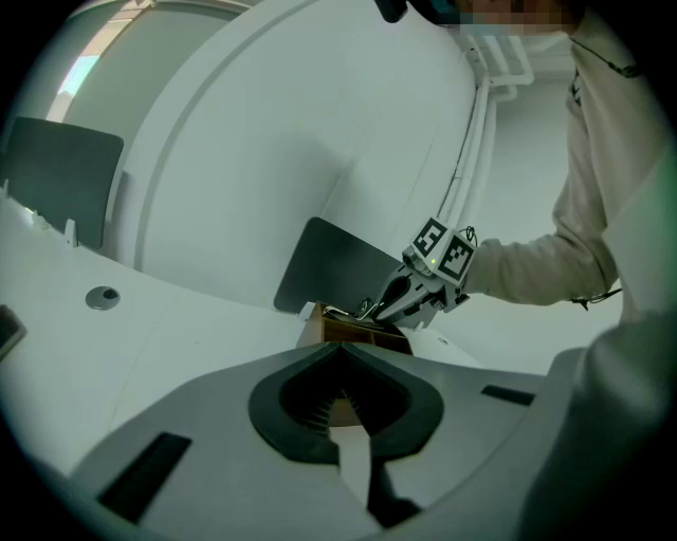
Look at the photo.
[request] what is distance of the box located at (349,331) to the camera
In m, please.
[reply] 0.257 m
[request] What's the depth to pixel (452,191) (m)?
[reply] 0.667 m
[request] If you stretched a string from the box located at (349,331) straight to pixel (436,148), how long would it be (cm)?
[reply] 85.1 cm
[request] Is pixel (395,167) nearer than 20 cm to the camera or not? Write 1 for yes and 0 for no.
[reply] 0
